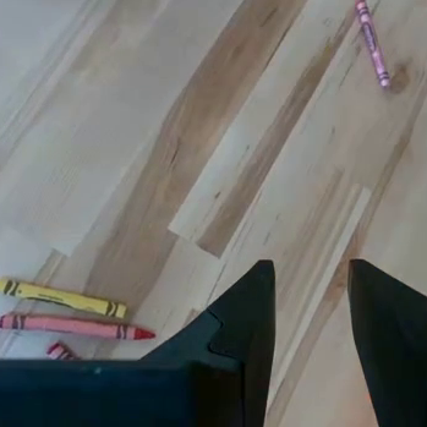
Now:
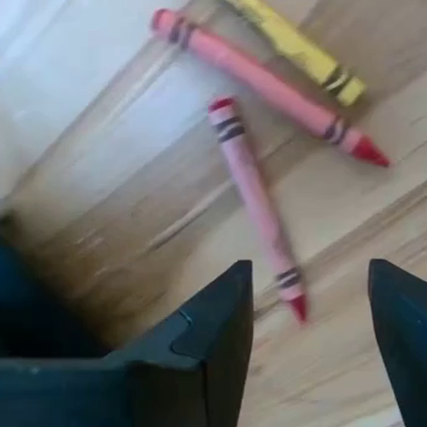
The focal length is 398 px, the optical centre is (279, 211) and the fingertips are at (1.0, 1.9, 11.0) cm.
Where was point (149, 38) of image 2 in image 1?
out of view
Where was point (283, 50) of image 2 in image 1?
[78, 307]
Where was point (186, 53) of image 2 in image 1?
[23, 330]
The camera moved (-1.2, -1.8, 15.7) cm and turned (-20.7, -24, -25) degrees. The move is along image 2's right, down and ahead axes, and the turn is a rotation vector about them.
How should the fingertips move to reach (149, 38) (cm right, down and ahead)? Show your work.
In image 1: out of view, so can't triangulate
Depth ≈ 13.9 cm
Right of the camera = (x − centre x) × depth ÷ focal length = (149 − 279) × 13.9 ÷ 398 = -4.5 cm
Down from the camera = (y − centre y) × depth ÷ focal length = (38 − 211) × 13.9 ÷ 398 = -6.0 cm
From the fingertips = (right, down, depth) − fingertips = (-4.5, -6.0, 13.9) − (1.0, 1.9, 11.0) = (-5.5, -7.9, 2.9) cm
Would the fingertips close on that exact spot? no
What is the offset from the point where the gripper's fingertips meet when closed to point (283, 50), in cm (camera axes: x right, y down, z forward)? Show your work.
In image 1: (78, 307)
Lens distortion: small
Without the rotation = (78, 307) rotated by (20.7, 24, 25) degrees = (266, 111)
Disparity in y = 111 − 50 = 61 px
Pixels from centre = 111 − 211 = -100 px
Depth = (focal length × move down − pixels from centre × move ahead) ÷ disparity = (398 × (-1.8) − (-100) × 15.7) ÷ 61 = (-716.4 − (-1570)) ÷ 61 = 853.6 ÷ 61 = 14.0 cm
Right of the camera = (x − centre x) × depth ÷ focal length = (283 − 279) × 14.0 ÷ 398 = 0.1 cm
Down from the camera = (y − centre y) × depth ÷ focal length = (50 − 211) × 14.0 ÷ 398 = -5.7 cm
From the fingertips = (right, down, depth) − fingertips = (0.1, -5.7, 14.0) − (1.0, 1.9, 11.0) = (-0.9, -7.6, 3.0) cm
Would the fingertips close on that exact spot? no
